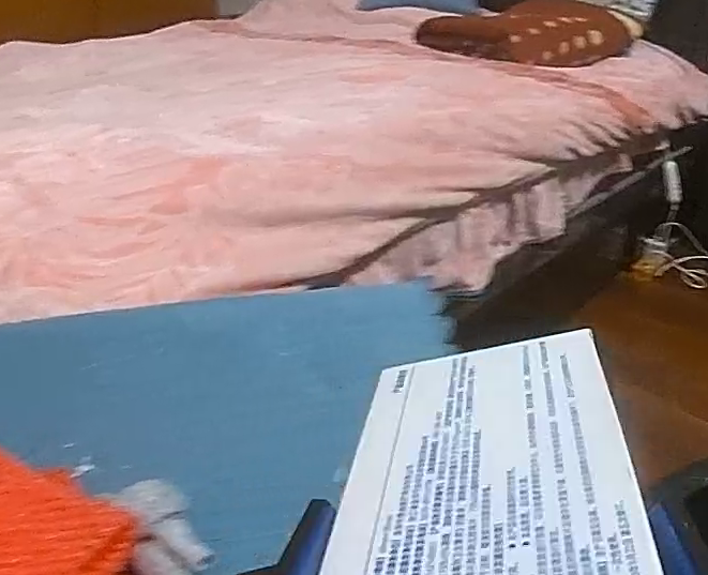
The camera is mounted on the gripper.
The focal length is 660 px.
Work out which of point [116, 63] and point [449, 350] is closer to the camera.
point [449, 350]
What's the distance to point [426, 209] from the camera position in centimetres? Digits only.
90.1
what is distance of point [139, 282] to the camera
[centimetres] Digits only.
63.1
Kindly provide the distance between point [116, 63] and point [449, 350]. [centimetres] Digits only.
135.6
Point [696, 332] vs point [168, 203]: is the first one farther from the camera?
Yes
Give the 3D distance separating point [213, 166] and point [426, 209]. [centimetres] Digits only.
30.5
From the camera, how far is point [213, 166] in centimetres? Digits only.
75.8
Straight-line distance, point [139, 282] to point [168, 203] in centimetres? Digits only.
11.1
